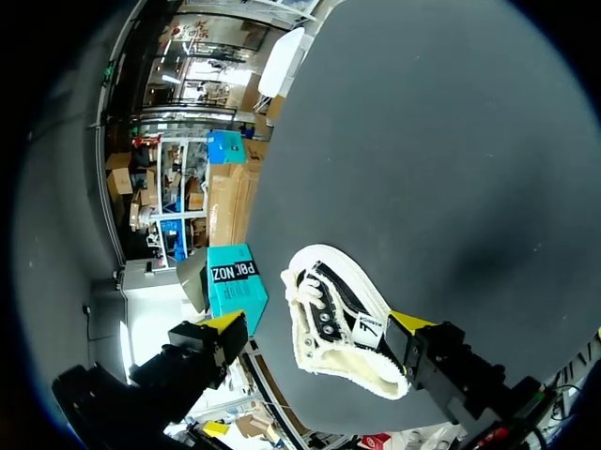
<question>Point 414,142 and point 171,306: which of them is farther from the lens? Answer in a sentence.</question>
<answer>Looking at point 414,142 and point 171,306, the one further back is point 171,306.</answer>
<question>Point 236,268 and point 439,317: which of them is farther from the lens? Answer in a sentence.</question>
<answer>Looking at point 236,268 and point 439,317, the one further back is point 236,268.</answer>
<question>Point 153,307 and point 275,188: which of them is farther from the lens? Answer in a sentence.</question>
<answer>Looking at point 153,307 and point 275,188, the one further back is point 153,307.</answer>
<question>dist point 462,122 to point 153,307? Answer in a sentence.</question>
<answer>Point 462,122 and point 153,307 sit about 417.7 cm from each other.</answer>
